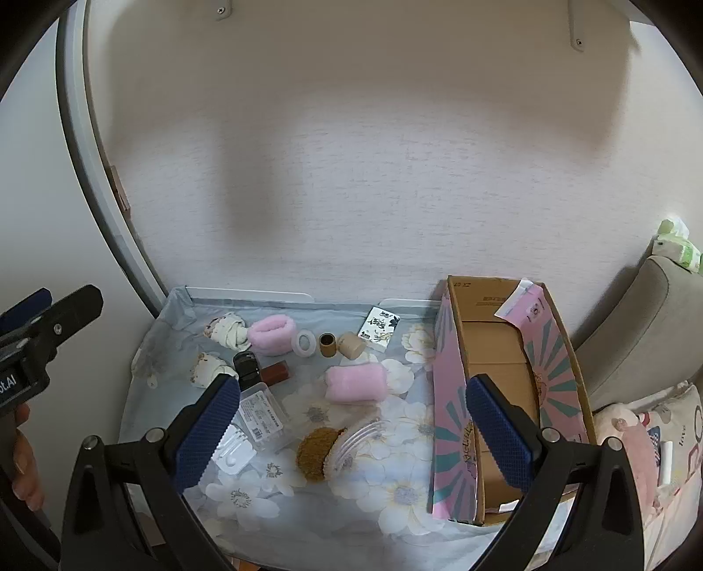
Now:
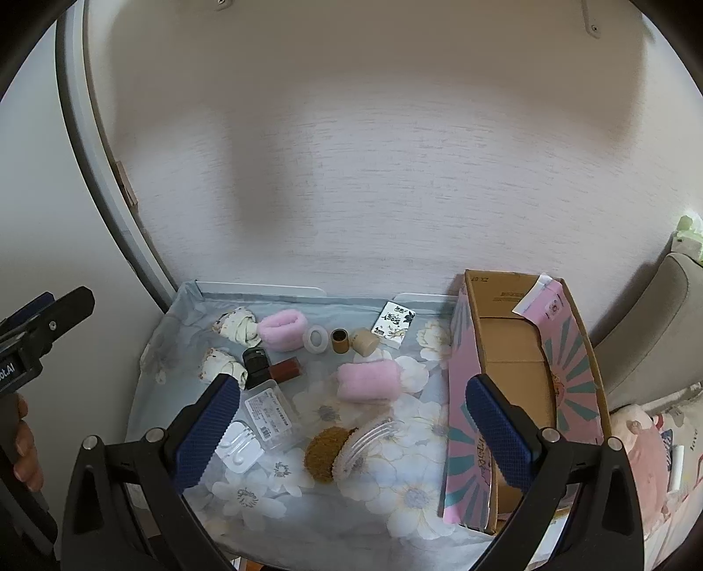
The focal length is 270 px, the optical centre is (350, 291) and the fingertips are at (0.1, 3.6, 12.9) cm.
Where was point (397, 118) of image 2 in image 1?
[386, 131]
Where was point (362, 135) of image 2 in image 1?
[352, 147]
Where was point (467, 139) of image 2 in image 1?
[452, 151]
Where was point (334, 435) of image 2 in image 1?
[324, 435]
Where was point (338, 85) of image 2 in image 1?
[331, 99]
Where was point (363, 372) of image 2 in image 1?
[351, 374]
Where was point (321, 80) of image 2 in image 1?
[315, 92]
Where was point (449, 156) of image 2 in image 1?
[434, 168]
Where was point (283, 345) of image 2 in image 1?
[272, 349]
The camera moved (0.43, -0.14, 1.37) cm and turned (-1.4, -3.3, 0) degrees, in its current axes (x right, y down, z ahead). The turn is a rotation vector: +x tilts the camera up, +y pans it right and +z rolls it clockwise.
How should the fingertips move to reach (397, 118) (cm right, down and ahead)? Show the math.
Same point in image 1: (386, 131)
Lens distortion: too large to triangulate
Depth by eye ≈ 23.0 cm
Right of the camera ≈ 4.8 cm
Down from the camera ≈ -17.6 cm
From the fingertips = (right, down, depth) − fingertips = (4.8, -17.6, 23.0) − (0.1, 3.6, 12.9) = (4.7, -21.2, 10.1) cm
Would closing now pinch that exact spot? no
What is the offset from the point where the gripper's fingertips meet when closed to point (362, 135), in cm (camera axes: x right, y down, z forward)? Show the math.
Same point in image 1: (352, 147)
Lens distortion: too large to triangulate
Depth by eye ≈ 24.9 cm
Right of the camera ≈ 1.2 cm
Down from the camera ≈ -16.4 cm
From the fingertips = (right, down, depth) − fingertips = (1.2, -16.4, 24.9) − (0.1, 3.6, 12.9) = (1.1, -20.0, 12.0) cm
Would closing now pinch that exact spot? no
